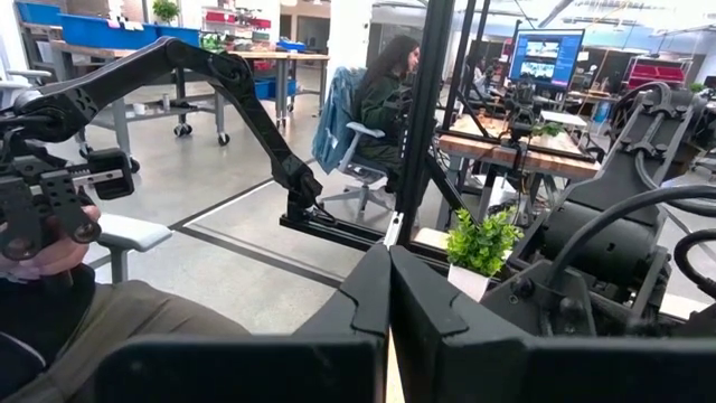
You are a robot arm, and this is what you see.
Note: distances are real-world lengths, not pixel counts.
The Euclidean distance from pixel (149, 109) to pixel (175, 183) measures 3.3 ft.
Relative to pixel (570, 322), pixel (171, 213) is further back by 7.6 ft.
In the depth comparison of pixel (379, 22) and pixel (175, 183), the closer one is pixel (175, 183).
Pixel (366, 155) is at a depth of 6.9 ft.
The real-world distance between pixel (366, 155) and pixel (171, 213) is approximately 4.7 ft.
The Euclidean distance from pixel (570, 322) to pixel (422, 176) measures 1.6 ft.
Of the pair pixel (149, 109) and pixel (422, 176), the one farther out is pixel (149, 109).
